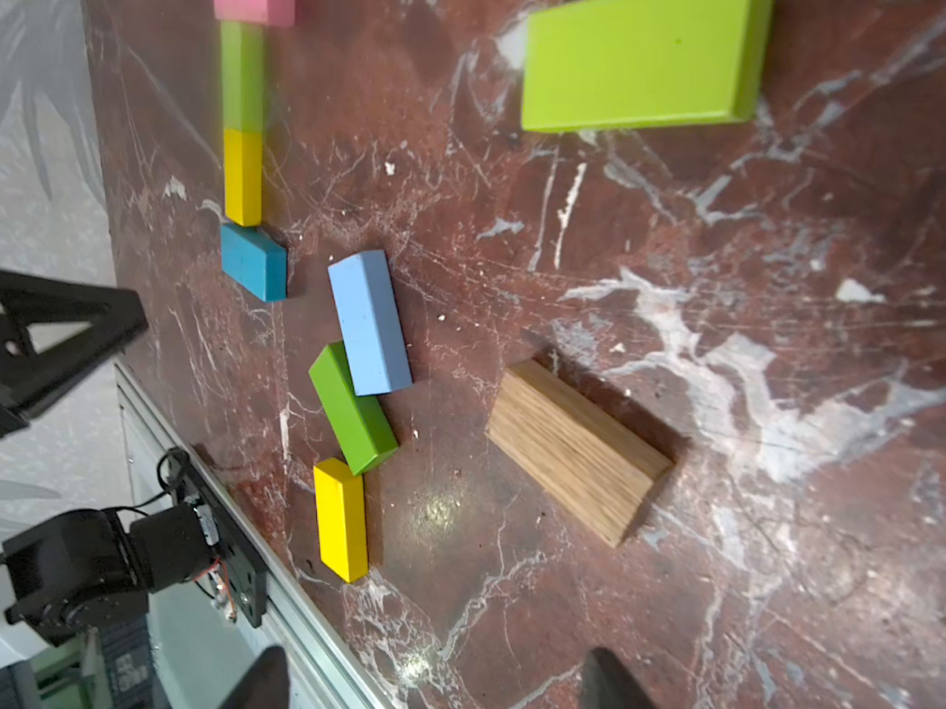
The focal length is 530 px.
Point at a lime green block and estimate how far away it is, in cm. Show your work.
Pixel: (645, 55)
Endpoints: (526, 50), (766, 37)
Apparent size = √((766 − 526)² + (50 − 37)²) = 240 px
Physical size ≈ 6.1 cm
Distance = focal length × physical size ÷ apparent size = 530 × 6.1 ÷ 240 = 13.5 cm
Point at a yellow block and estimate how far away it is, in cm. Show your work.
Pixel: (336, 483)
Endpoints: (337, 459), (345, 581)
Apparent size = √((345 − 337)² + (581 − 459)²) = 122 px
Physical size ≈ 6.6 cm
Distance = focal length × physical size ÷ apparent size = 530 × 6.6 ÷ 122 = 28.7 cm
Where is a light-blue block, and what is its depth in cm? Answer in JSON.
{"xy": [358, 277], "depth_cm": 24.1}
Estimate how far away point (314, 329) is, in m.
0.307
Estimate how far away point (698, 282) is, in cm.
14.8
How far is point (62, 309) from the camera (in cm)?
28.6
